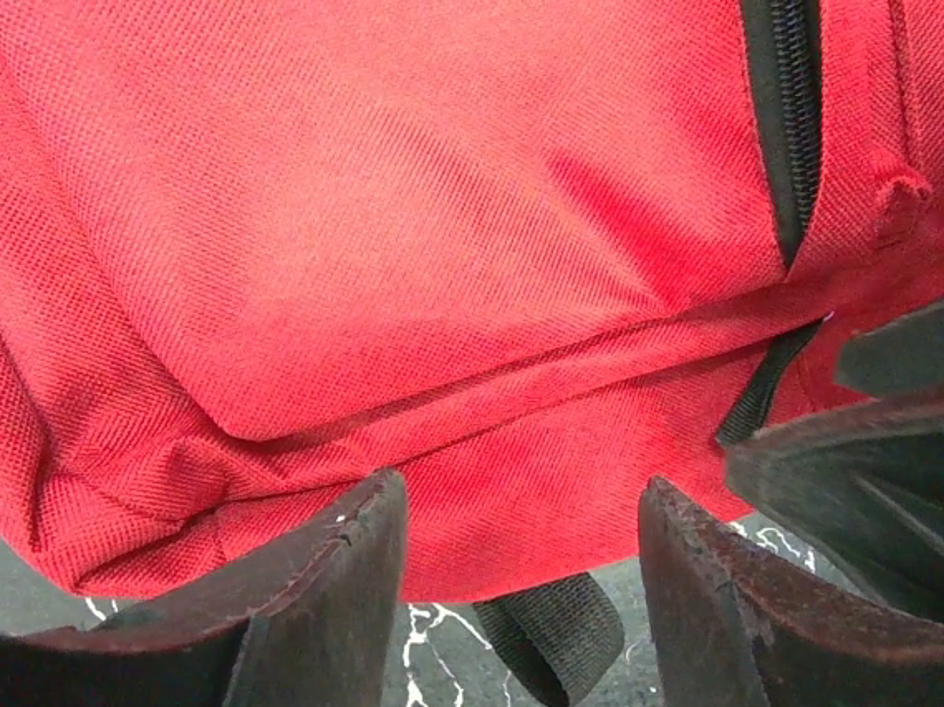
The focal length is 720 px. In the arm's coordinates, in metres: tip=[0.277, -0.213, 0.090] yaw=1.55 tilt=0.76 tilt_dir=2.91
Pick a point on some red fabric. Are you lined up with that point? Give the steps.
Red fabric: pixel (388, 249)
Spot straight below the gripper: (492, 451)
Gap right in the image ≈ -0.025 m
Gap up in the image ≈ 0.050 m
Image right, in the arm's axes = (cos(yaw), sin(yaw)) = (cos(1.55), sin(1.55)) = (0.021, 1.000)
Image up, in the arm's axes = (-sin(yaw), cos(yaw)) = (-1.000, 0.021)
Move = gap right · image right + gap up · image up = -0.025 · (0.021, 1.000) + 0.050 · (-1.000, 0.021) = (-0.051, -0.024) m
Goal = tip + move = (0.277, -0.213) + (-0.051, -0.024) = (0.226, -0.237) m
Distance to move = √((-0.051)² + (-0.024)²) = 0.056 m
Lined up (within 0.02 m)? 0.056 ≥ 0.02, so no
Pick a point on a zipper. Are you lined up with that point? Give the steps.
Zipper: pixel (780, 100)
Spot straight below the gripper: (492, 451)
Gap right in the image ≈ 0.056 m
Gap up in the image ≈ 0.081 m
Image right, in the arm's axes = (cos(yaw), sin(yaw)) = (cos(1.55), sin(1.55)) = (0.021, 1.000)
Image up, in the arm's axes = (-sin(yaw), cos(yaw)) = (-1.000, 0.021)
Move = gap right · image right + gap up · image up = 0.056 · (0.021, 1.000) + 0.081 · (-1.000, 0.021) = (-0.080, 0.058) m
Goal = tip + move = (0.277, -0.213) + (-0.080, 0.058) = (0.197, -0.155) m
Distance to move = √((-0.080)² + 0.058²) = 0.099 m
Lined up (within 0.02 m)? 0.099 ≥ 0.02, so no
